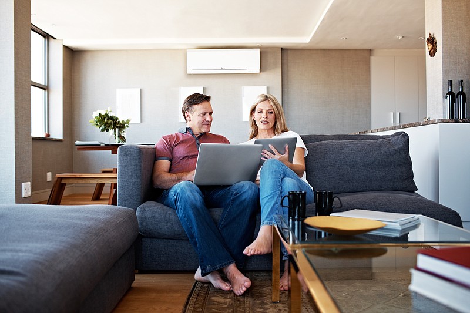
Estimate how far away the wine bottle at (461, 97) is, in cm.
333.0
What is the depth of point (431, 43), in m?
3.656
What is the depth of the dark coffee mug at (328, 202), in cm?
138.9
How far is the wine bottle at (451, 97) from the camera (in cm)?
336.7
